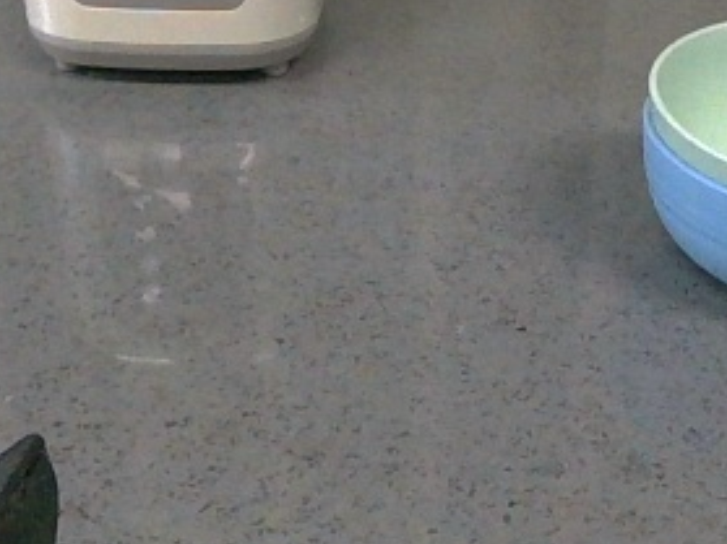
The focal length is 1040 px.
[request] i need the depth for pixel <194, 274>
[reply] about 388 millimetres
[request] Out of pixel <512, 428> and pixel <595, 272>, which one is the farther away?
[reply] pixel <595, 272>
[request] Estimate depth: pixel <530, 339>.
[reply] about 357 millimetres
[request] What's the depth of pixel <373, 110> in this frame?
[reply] about 510 millimetres
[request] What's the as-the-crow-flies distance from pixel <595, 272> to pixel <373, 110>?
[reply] about 163 millimetres
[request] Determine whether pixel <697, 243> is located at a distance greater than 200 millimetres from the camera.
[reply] yes
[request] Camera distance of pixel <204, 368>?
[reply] about 342 millimetres
